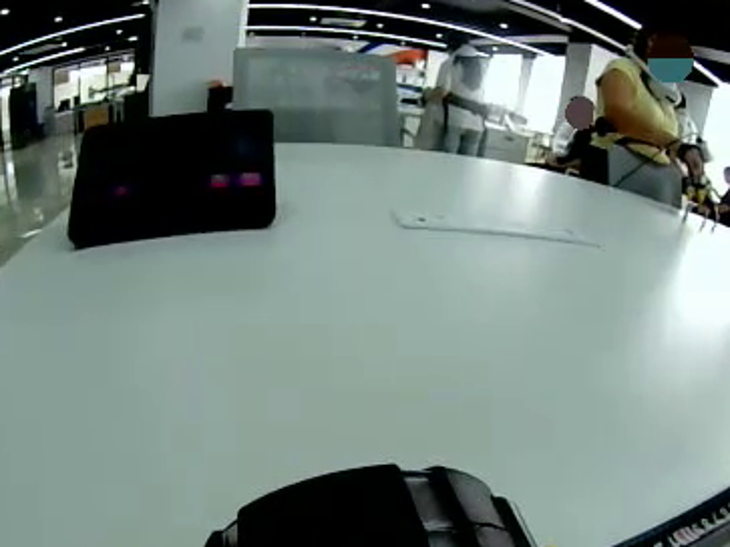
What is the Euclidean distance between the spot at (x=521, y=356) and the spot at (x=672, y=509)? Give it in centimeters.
14 centimeters
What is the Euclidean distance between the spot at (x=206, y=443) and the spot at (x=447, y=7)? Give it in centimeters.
683 centimeters
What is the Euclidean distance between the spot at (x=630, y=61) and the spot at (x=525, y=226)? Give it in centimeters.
127 centimeters
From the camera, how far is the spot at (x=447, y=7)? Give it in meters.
5.44 meters
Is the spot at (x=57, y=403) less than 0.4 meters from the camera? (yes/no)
Yes
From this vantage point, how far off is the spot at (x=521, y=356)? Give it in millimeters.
269 millimeters
